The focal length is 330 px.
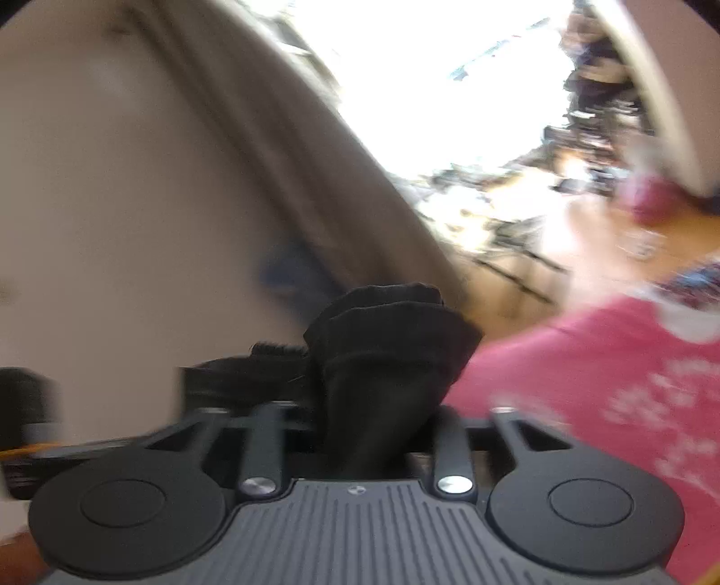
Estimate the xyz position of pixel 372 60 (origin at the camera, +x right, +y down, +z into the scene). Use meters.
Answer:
(0.127, -2.170, 2.352)

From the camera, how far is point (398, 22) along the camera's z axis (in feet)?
6.768

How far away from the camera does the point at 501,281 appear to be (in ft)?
4.686

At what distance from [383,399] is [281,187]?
1.327m

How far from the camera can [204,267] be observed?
1.293m

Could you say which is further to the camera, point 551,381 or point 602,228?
point 602,228

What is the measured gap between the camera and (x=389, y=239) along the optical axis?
1.345 m

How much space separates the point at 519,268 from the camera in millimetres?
1183

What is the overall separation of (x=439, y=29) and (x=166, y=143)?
2.323 meters

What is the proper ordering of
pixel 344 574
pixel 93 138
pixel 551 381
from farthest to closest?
pixel 93 138, pixel 551 381, pixel 344 574

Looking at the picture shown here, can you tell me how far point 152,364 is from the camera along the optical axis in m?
1.022

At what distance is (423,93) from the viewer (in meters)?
2.415

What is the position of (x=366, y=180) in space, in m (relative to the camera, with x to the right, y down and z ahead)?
(0.033, -0.489, 1.225)

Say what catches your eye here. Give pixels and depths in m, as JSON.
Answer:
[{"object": "pink bedspread", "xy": [585, 387], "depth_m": 0.304}]

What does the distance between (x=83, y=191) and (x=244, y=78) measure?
2.619ft

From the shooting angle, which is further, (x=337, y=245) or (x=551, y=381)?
(x=337, y=245)

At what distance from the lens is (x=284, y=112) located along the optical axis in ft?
3.634

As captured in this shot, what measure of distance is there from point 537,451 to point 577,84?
1.730 meters
